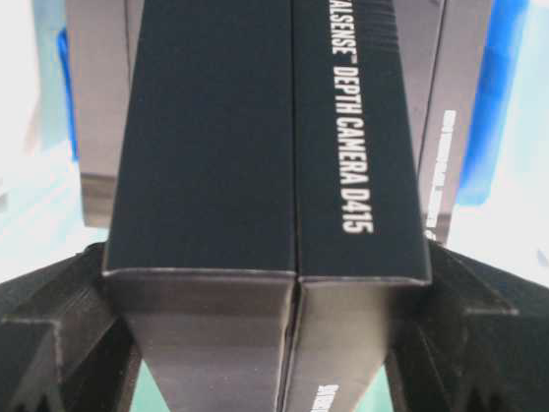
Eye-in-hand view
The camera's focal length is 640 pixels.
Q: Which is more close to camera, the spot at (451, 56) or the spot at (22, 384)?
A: The spot at (22, 384).
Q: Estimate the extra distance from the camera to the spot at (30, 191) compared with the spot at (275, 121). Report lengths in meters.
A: Approx. 0.269 m.
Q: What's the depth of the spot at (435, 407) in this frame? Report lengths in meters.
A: Approx. 0.114 m.
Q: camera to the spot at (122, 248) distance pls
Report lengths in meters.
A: Approx. 0.091 m.
